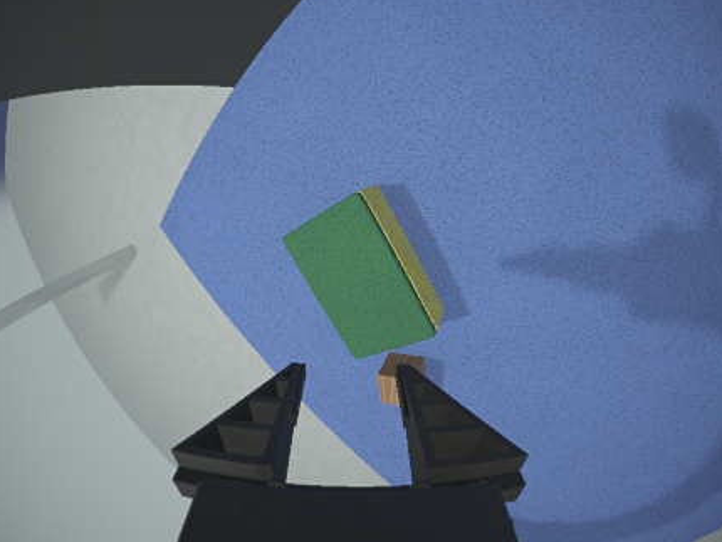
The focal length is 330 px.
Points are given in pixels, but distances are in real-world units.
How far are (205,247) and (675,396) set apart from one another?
49.1 cm

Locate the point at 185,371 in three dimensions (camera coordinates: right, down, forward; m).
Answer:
(-1.151, 0.662, 1.891)

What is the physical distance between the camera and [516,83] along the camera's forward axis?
0.550 feet

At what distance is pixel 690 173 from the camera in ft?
0.447

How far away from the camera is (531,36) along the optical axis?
0.151m

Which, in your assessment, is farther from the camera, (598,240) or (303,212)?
(303,212)

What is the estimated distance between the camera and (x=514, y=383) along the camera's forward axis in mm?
248

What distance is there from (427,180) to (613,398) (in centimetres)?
24.7

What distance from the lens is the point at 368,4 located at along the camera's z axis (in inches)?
6.96

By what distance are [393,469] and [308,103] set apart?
0.396 metres

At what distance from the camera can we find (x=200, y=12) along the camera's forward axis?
39.7 centimetres

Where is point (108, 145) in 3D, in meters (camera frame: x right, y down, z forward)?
(-1.433, -0.722, 1.397)

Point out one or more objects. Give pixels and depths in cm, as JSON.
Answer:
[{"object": "cube", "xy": [388, 375], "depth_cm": 25.4}, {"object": "sponge", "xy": [366, 274], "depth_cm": 21.6}]

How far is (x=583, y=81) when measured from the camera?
5.88 inches

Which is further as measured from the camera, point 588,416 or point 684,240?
point 588,416

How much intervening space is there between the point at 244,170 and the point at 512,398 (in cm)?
30.8

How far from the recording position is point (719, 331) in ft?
0.507

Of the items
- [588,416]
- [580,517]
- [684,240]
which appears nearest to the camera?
[684,240]
